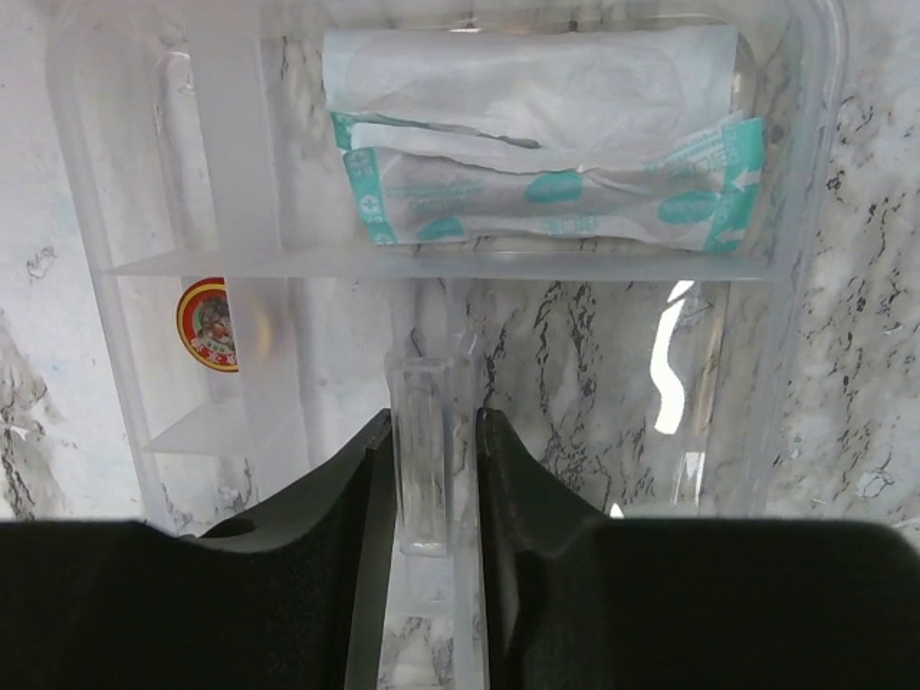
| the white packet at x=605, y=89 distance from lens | 120 mm |
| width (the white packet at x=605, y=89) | 22 mm |
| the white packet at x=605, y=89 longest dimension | 86 mm |
